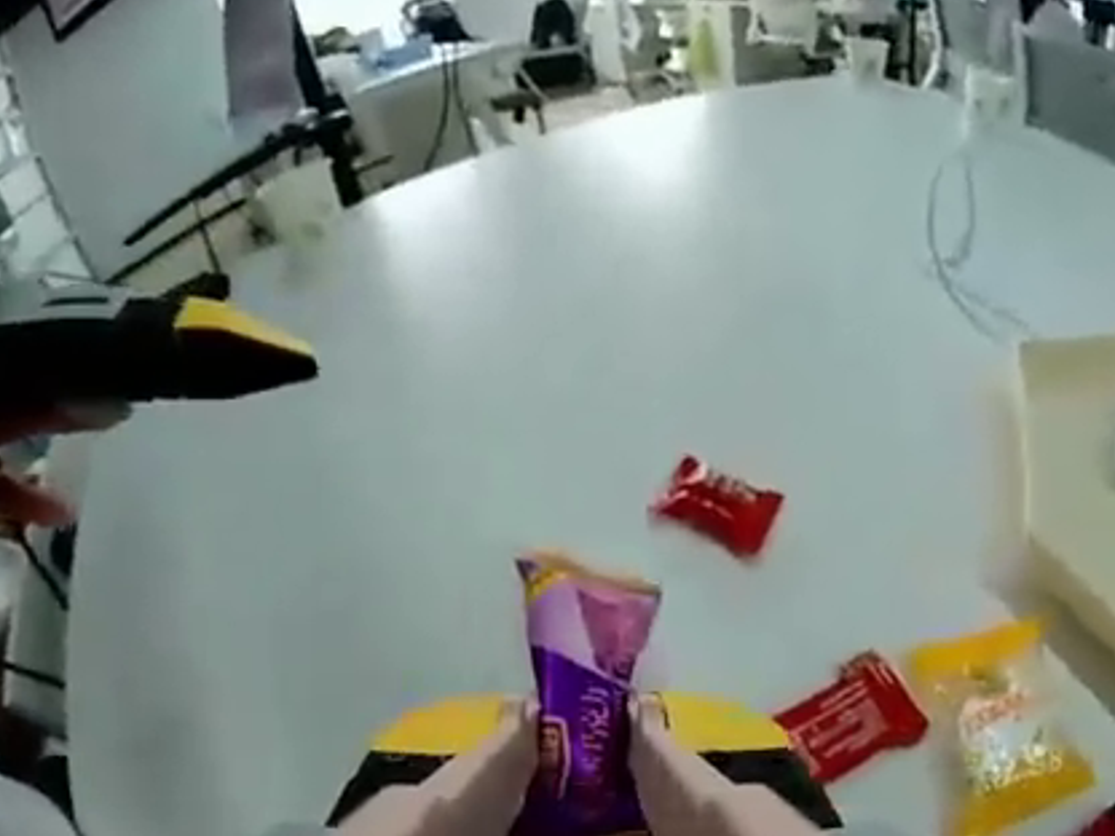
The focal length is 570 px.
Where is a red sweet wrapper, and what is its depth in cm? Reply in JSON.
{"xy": [716, 505], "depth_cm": 20.8}
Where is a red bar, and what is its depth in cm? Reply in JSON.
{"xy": [850, 716], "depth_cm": 14.0}
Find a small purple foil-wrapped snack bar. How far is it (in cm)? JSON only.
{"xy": [585, 695], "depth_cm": 11.2}
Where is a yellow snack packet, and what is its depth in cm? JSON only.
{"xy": [995, 735], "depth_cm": 11.7}
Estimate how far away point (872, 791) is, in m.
0.13
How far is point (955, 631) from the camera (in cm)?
16.0
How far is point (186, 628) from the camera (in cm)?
20.4
